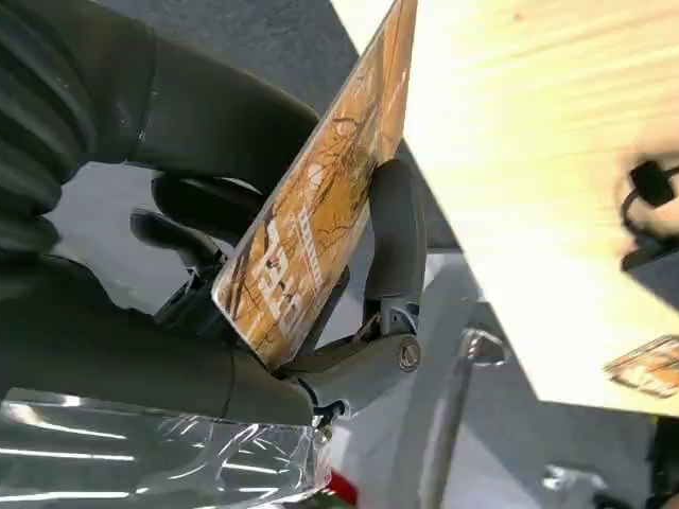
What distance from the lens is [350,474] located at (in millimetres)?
1232

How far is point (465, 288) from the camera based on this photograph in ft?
5.337

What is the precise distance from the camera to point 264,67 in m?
1.235

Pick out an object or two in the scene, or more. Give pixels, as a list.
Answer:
- orange-brown printed card (319,213)

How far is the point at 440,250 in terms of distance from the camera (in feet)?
5.366

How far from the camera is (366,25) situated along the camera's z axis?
0.245 meters
